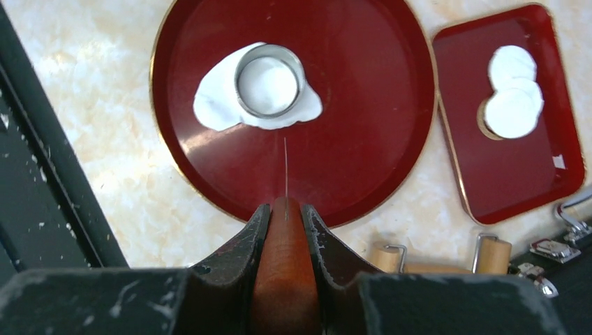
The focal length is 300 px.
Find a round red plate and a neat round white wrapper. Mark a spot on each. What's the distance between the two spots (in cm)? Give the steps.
Round red plate: at (356, 41), depth ≈ 34.1 cm
Neat round white wrapper: at (510, 115), depth ≈ 36.4 cm
Gap across the image ≈ 20.9 cm
Depth gap = 36.4 - 34.1 = 2.3 cm
Total distance = √(gap across the image² + depth gap²) = √(20.9² + 2.3²) = 21.0 cm
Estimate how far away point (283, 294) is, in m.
0.06
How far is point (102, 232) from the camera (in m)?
0.32
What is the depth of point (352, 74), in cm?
34.2
